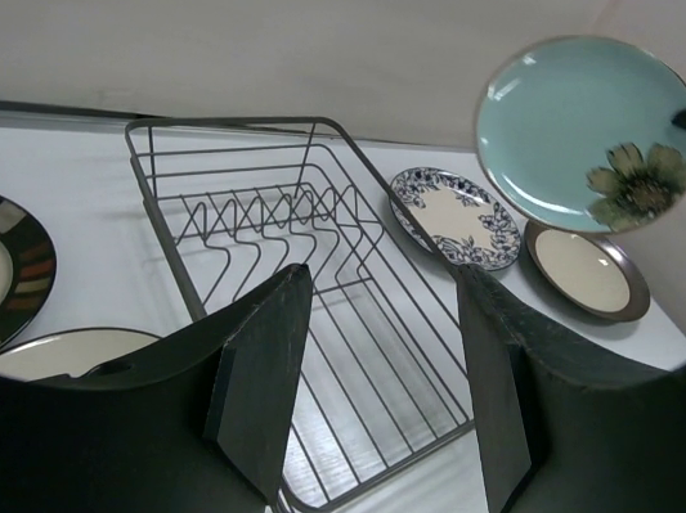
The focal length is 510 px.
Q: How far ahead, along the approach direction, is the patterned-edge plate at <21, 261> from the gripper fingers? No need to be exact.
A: 7 inches.
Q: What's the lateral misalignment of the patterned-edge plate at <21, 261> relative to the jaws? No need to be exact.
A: 13 inches left.
